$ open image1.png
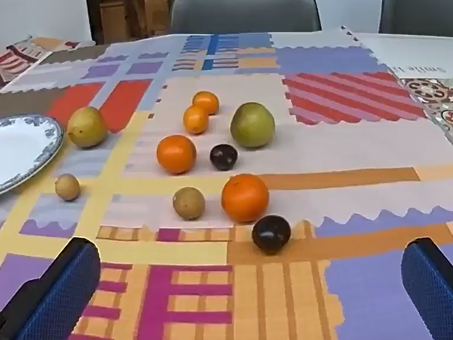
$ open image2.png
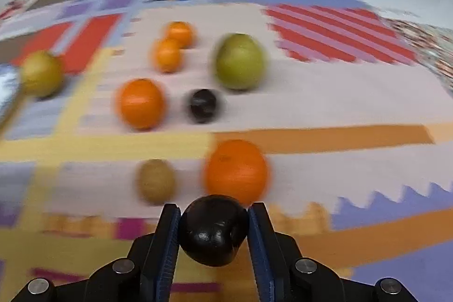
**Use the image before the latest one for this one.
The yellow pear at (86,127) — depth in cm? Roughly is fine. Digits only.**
39

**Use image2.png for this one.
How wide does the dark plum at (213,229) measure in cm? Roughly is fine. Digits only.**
3

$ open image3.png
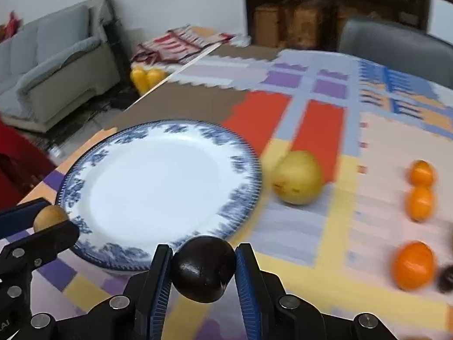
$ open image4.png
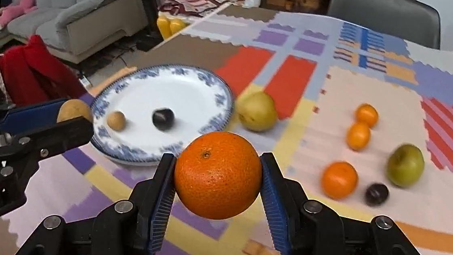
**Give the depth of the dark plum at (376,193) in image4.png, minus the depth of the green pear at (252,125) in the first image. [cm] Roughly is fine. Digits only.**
-18

